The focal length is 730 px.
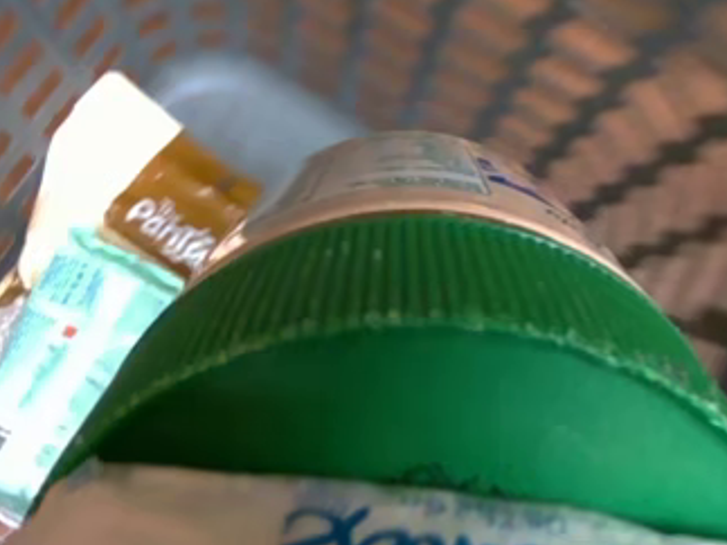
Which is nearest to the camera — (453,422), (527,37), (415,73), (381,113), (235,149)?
(453,422)

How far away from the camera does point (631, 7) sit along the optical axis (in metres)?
0.20

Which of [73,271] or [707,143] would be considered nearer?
[707,143]

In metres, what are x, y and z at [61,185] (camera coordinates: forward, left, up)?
(0.337, 0.136, 0.039)

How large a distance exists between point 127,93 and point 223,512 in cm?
32.7

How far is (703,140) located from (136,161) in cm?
25.1

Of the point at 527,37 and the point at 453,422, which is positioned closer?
the point at 453,422

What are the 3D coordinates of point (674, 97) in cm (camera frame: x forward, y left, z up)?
(21.0, -9.0, 5.1)

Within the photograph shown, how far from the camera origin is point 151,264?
332 millimetres

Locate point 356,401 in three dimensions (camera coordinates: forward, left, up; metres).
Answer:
(0.066, 0.001, -0.012)

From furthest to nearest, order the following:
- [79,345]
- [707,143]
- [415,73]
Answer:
[79,345], [415,73], [707,143]

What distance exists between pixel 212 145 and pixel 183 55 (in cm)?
4.6

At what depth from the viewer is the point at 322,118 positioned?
0.38 metres

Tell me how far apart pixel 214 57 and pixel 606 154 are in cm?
21.0

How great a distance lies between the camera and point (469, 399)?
0.07 metres

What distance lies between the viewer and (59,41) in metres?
0.30

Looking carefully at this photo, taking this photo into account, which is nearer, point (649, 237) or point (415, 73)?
point (649, 237)

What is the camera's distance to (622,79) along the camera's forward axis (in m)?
0.22

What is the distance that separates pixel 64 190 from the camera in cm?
33.6

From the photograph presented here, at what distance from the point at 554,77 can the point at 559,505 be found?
7.93 inches

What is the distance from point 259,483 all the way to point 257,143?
0.33 metres

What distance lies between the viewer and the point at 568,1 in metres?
0.21

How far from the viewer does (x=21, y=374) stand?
12.13 inches
